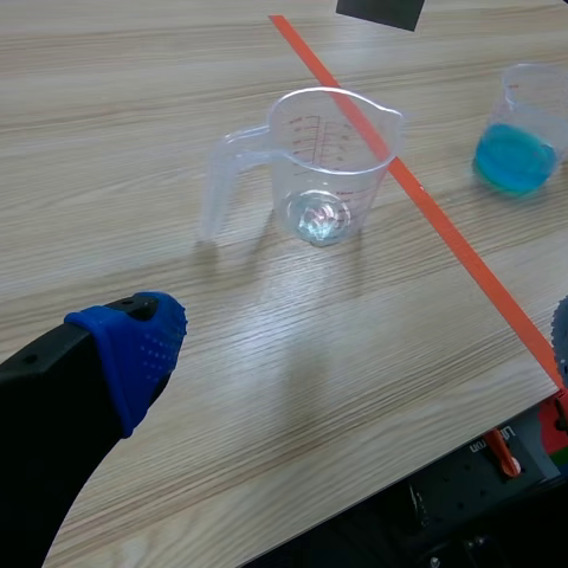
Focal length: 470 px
(1) What's the grasp width for the blue liquid located at (514, 160)?
1. 6 inches 2. 27 inches 3. 13 inches 4. 3 inches
Solution: 4
(2) Tell me how far into the scene the blue liquid located at (514, 160) sits, measured from the camera.
1. 17 inches 2. 10 inches
Solution: 1
(3) what is distance of the strip to the camera
1. 15 inches 2. 42 inches 3. 25 inches
Solution: 1
